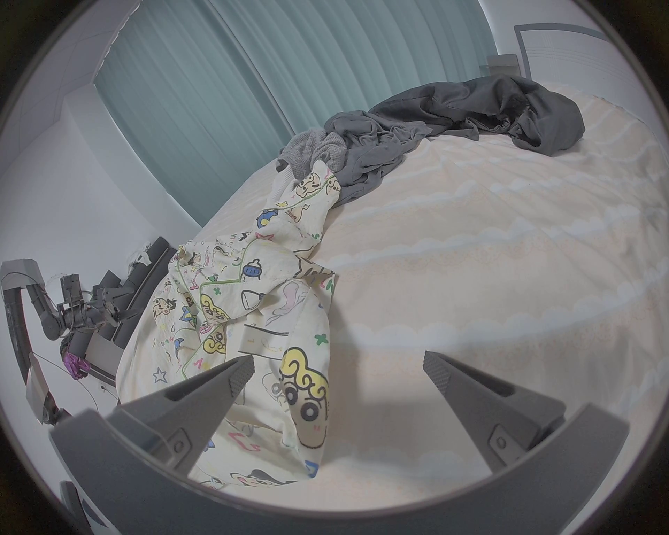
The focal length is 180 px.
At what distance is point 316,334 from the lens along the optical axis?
0.098 metres

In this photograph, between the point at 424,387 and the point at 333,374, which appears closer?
the point at 424,387

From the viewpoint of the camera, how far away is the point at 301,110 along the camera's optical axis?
102.1 cm

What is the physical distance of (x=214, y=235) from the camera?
0.514 metres

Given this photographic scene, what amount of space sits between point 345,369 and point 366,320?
0.038 meters

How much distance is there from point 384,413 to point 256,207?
1.683 ft

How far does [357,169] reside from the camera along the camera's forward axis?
23.6 centimetres

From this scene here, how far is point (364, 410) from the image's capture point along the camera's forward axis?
88 mm

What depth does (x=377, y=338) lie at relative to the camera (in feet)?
0.380

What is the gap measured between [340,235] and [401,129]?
25.8cm

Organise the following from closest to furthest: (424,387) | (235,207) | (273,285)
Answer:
(424,387)
(273,285)
(235,207)

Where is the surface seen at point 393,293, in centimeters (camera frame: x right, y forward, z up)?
(4.5, 13.2, -2.0)

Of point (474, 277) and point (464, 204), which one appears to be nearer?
point (474, 277)

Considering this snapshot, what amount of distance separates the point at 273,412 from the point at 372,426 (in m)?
0.073

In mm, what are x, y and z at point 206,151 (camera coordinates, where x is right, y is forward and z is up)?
(-1174, 1257, 1063)

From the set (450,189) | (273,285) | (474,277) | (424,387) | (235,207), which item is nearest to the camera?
(424,387)

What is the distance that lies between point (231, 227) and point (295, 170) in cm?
28.3

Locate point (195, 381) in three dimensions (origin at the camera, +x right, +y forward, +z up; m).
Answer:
(-0.055, 0.053, -0.046)

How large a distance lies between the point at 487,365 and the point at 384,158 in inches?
11.12

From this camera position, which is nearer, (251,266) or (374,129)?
(251,266)

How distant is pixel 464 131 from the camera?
0.782 ft

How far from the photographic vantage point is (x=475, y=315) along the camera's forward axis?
0.093m

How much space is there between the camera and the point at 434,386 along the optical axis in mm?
82
